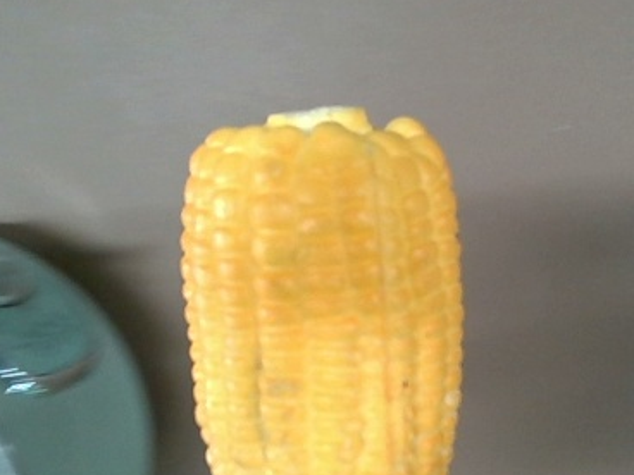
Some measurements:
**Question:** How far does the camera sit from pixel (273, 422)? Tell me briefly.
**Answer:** The image puts pixel (273, 422) at a depth of 11.0 cm.

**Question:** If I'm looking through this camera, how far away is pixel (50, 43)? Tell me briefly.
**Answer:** Pixel (50, 43) has a depth from the camera of 39.3 cm.

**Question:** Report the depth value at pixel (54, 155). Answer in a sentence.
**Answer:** Relative to the camera, pixel (54, 155) sits at a depth of 40.3 cm.

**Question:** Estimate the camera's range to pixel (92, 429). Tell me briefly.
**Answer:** The depth at pixel (92, 429) is 33.4 cm.

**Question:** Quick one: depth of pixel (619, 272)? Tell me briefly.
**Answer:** The z-distance from the camera to pixel (619, 272) is 36.2 cm.

